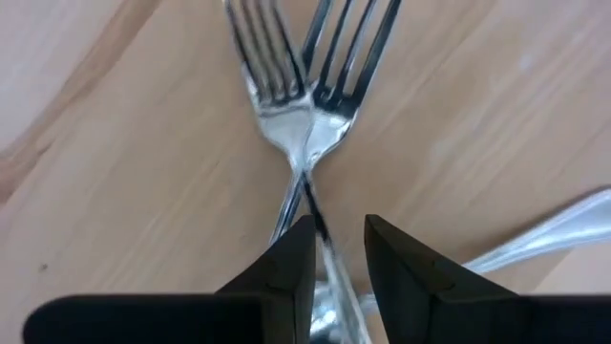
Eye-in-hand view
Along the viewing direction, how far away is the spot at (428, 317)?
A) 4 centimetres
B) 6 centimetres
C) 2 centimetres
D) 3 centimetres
B) 6 centimetres
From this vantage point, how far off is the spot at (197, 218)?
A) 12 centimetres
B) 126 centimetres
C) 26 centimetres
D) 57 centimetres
A) 12 centimetres
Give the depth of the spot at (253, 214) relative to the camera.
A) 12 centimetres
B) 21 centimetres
A) 12 centimetres
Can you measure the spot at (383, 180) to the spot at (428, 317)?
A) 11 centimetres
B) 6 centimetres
B) 6 centimetres
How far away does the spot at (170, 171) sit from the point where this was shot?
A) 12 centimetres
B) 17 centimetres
A) 12 centimetres
